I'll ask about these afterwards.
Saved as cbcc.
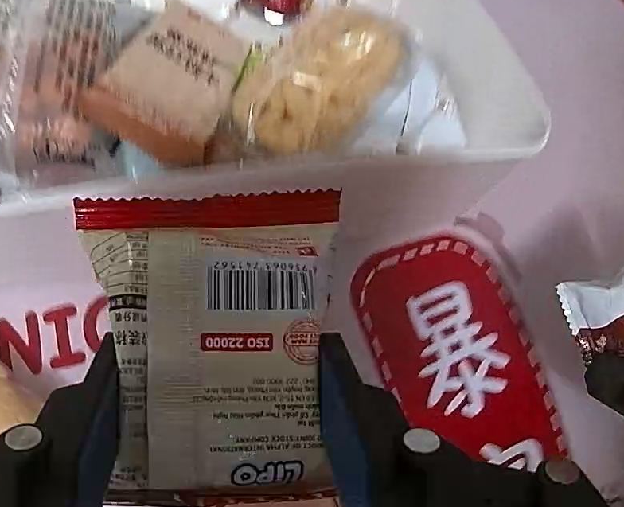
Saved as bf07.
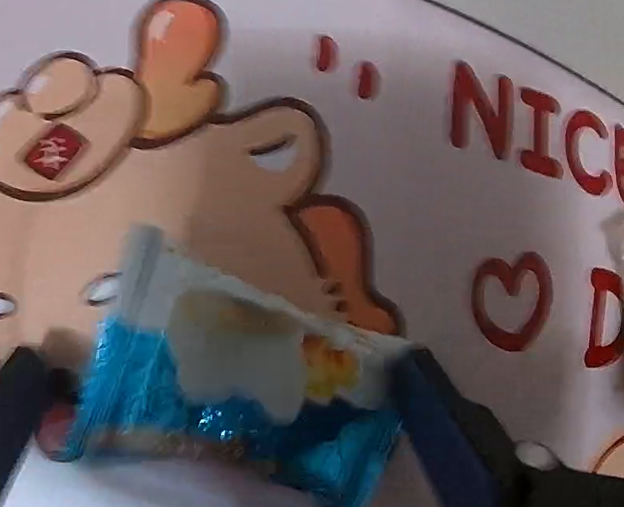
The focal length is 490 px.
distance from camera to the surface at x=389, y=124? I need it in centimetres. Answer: 13.9
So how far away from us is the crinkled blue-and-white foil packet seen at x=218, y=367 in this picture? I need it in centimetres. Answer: 9.5
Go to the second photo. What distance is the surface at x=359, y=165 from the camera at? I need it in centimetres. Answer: 13.5
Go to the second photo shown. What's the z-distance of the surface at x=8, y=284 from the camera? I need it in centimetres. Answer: 11.2
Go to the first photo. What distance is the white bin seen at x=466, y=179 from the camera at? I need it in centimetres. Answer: 21.5
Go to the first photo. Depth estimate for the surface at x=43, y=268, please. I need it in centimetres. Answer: 19.8
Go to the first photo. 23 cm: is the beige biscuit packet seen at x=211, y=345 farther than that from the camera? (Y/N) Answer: N.
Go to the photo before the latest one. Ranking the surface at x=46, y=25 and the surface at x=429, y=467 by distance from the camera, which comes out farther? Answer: surface at x=46, y=25
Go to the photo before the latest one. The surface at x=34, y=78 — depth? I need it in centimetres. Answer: 18.1
